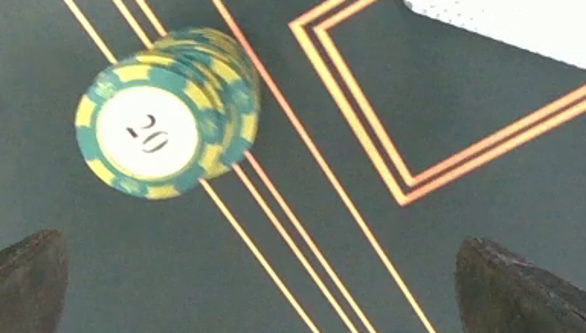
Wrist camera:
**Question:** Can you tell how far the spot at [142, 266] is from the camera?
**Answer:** ~251 mm

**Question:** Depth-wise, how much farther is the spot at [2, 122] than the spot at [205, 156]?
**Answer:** ~61 mm

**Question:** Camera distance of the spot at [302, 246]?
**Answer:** ~251 mm

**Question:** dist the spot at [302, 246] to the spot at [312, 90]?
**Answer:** ~62 mm

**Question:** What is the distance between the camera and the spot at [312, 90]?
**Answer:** ~224 mm

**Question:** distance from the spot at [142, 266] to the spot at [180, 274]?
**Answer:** ~15 mm

